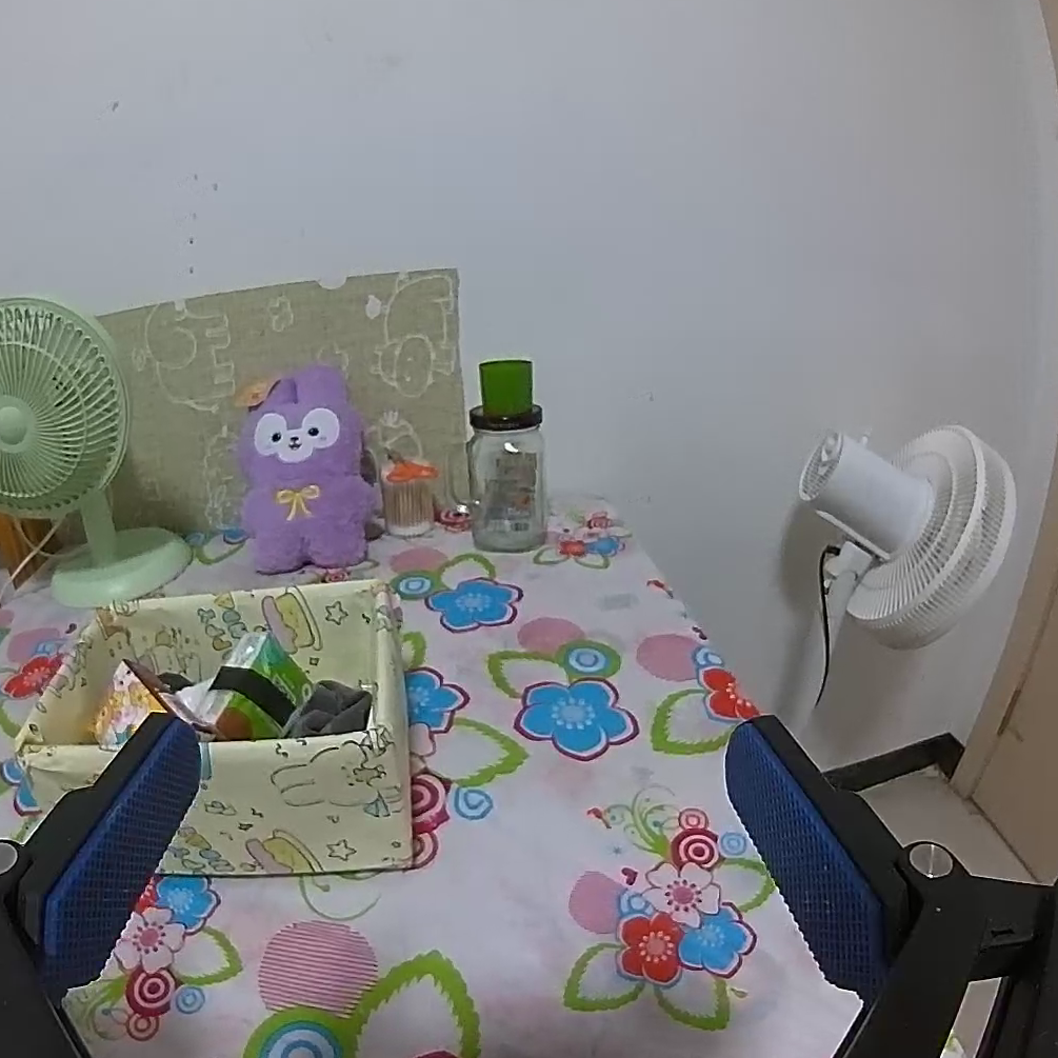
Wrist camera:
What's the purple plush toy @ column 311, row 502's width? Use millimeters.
122 millimeters

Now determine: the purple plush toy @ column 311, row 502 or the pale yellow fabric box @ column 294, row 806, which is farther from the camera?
the purple plush toy

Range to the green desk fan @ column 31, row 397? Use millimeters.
467 millimeters

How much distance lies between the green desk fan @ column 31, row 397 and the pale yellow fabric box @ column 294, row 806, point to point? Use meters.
0.432 meters

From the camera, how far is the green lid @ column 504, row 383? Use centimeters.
60.1 centimeters

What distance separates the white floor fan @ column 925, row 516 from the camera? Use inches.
24.4 inches

